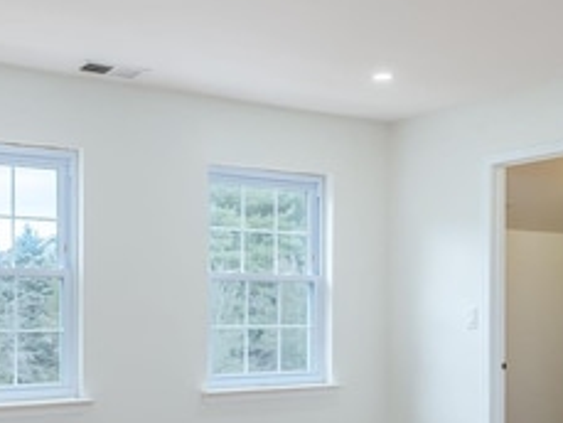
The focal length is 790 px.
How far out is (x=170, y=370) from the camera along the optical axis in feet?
14.1

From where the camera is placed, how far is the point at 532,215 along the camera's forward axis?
558cm

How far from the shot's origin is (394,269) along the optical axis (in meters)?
5.32

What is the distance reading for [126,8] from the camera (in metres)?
3.28

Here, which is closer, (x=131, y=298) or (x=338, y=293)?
(x=131, y=298)

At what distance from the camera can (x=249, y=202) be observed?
490 cm

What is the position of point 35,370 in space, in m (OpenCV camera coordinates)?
(-1.28, 0.82, 3.95)

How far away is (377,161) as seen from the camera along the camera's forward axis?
5405 mm

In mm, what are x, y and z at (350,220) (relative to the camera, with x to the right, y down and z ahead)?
(427, 73, 5218)

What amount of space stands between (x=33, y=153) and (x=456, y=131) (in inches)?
98.6

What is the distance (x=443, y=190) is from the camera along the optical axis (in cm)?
506

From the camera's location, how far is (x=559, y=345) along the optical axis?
571 cm

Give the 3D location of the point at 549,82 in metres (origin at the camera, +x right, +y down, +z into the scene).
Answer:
(1.40, -0.65, 4.52)

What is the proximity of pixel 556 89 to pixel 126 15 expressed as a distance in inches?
92.9

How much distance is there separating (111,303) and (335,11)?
1855mm

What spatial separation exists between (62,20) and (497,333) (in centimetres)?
292

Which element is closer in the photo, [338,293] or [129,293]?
[129,293]

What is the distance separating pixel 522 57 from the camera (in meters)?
4.08

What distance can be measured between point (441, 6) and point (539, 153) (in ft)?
4.80

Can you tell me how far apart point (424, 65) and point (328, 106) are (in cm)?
93

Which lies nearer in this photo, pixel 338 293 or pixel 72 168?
pixel 72 168
